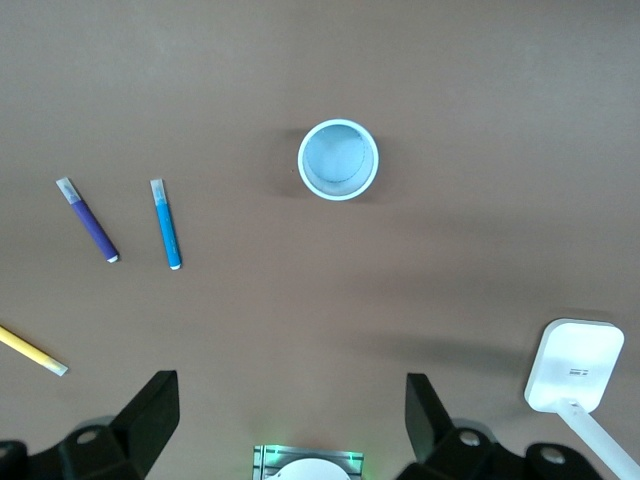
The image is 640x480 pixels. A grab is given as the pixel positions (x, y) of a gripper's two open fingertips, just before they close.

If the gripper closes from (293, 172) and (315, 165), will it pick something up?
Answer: Yes

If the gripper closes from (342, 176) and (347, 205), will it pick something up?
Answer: Yes

